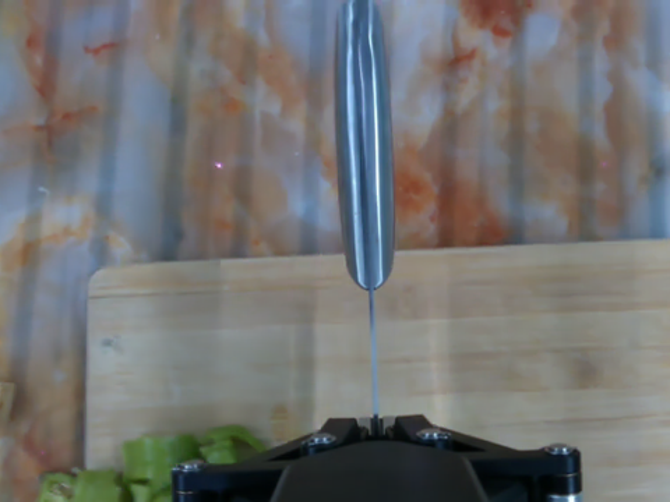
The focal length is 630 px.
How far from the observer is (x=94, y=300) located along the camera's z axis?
1.171ft

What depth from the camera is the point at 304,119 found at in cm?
38.0

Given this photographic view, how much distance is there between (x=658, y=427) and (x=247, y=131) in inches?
11.14

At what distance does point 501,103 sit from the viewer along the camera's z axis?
37.1 centimetres

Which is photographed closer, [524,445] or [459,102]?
[524,445]

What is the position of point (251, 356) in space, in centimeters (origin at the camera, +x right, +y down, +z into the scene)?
(-4.5, 5.7, 34.6)

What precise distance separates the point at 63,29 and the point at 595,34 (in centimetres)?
32.2

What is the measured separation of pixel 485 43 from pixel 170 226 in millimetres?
216

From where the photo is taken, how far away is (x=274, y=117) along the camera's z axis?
38.2 centimetres

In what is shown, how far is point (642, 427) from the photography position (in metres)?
0.322

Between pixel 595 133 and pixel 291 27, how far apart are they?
0.633 feet

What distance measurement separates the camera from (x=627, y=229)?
354 mm

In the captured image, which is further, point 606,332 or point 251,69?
point 251,69

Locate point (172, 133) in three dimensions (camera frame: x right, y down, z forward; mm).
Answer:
(-96, -70, 386)

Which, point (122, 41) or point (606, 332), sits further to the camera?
point (122, 41)

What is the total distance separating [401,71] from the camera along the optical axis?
14.92 inches

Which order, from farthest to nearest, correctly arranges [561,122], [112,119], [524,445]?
[112,119], [561,122], [524,445]

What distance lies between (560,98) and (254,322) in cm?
22.1

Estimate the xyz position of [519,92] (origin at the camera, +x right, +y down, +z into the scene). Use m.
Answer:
(0.110, -0.094, 0.371)

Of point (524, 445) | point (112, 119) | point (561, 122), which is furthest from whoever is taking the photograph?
point (112, 119)

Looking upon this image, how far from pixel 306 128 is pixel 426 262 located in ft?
0.359

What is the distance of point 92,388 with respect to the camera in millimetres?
350

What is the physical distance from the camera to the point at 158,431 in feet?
1.128
